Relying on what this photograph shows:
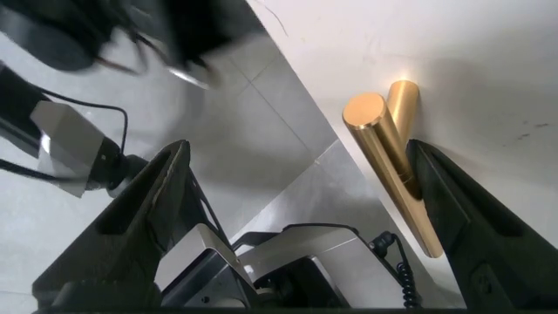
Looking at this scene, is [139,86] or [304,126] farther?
[304,126]

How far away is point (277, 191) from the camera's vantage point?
0.98m

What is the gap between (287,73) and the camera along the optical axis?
2.338 ft

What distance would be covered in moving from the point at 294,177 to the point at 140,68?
0.58 meters

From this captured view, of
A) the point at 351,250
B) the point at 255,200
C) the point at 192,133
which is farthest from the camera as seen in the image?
the point at 255,200

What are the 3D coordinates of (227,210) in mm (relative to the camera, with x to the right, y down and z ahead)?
(-171, 178, 942)

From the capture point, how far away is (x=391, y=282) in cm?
47.0

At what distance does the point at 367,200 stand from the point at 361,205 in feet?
0.07

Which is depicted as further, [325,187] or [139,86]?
[325,187]

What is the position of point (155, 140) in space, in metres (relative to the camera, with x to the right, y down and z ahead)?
(-0.296, -0.038, 0.683)

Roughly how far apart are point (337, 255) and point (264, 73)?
438 millimetres

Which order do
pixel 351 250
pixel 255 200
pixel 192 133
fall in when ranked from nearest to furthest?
pixel 351 250
pixel 192 133
pixel 255 200

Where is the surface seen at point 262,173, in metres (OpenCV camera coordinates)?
(-0.051, 0.052, 0.900)

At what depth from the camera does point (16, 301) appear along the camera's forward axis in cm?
79.4

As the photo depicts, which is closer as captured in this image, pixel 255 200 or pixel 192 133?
pixel 192 133

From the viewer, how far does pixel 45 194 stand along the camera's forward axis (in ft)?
2.16

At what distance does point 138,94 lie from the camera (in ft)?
1.97

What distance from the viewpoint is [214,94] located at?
2.193 ft

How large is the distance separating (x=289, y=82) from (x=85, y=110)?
46.2 cm

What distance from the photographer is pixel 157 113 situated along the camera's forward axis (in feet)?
2.11

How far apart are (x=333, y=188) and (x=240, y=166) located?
0.975ft

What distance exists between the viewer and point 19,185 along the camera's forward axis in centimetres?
62.9

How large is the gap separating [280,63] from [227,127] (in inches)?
8.24
